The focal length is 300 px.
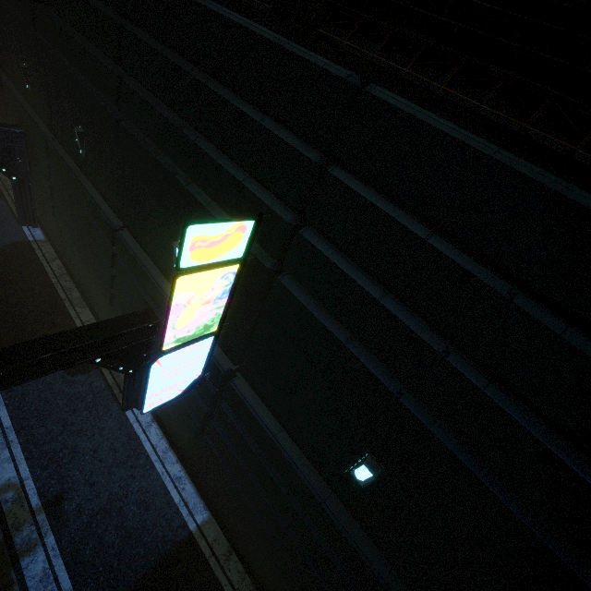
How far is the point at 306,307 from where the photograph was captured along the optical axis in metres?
4.70

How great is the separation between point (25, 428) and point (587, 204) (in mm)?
13971

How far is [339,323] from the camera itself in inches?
179

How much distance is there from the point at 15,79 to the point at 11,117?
1.94 metres

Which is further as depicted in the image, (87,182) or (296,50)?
(87,182)

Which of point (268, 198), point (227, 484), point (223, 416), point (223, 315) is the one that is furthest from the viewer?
point (227, 484)

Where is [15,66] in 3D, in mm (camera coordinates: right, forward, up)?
(-11707, 12344, 9547)

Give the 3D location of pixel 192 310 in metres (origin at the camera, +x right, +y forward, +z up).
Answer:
(-1.74, 5.00, -0.26)

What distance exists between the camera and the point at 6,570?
23.9ft

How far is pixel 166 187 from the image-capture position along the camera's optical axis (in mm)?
6535

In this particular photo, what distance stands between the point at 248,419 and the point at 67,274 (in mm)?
13146

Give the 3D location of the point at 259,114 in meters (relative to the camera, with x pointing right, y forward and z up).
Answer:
(-0.54, 4.46, 2.73)

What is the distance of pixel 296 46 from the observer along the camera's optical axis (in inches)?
150

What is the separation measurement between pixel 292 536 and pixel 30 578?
6.74 meters

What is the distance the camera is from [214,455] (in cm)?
828

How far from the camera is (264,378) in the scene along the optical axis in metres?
6.24

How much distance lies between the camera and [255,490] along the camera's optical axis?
7242 mm

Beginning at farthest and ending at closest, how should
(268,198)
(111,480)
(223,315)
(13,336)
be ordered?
(13,336) → (111,480) → (223,315) → (268,198)

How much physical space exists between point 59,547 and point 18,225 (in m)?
15.1

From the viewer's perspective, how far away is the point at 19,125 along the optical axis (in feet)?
42.9

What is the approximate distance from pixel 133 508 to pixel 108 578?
156cm

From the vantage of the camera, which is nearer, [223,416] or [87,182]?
[223,416]

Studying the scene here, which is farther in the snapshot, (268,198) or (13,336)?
(13,336)
